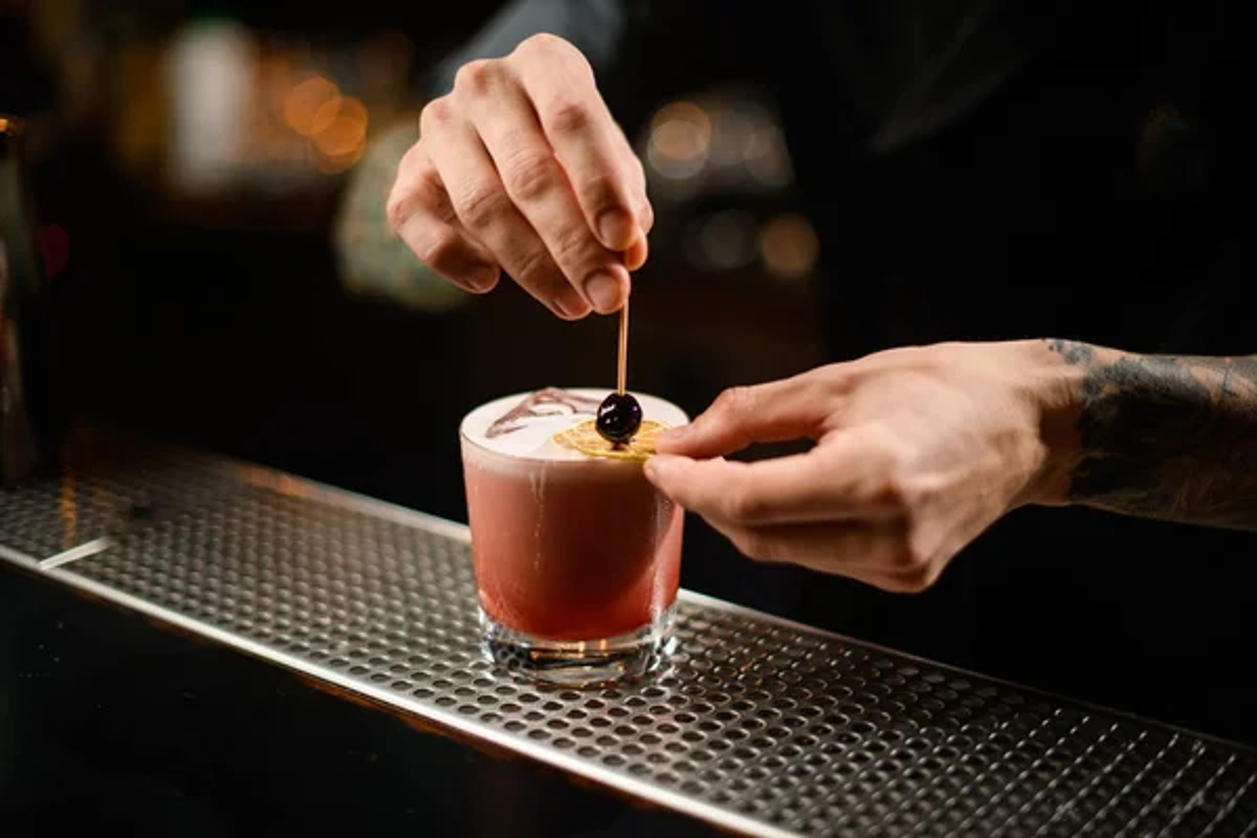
Q1. What's the as-the-crow-flies distance from the dried orange slice garnish at (608, 449) to the pink cocktail at (568, 541) in inches?
A1. 1.5 inches.

Q2. Report the depth value at the dried orange slice garnish. (Unit: inches)
A2. 27.8 inches.

Q3. the camera and point (350, 608) less than 10 inches apart?
A3. Nope.

Q4. Estimate how far point (350, 608) lies from point (738, 426) in the physical scene. (Unit: inches)
A4. 8.4 inches.

Q5. Judge whether the pink cocktail lies more than 60 inches away from the camera.
A5. Nope.

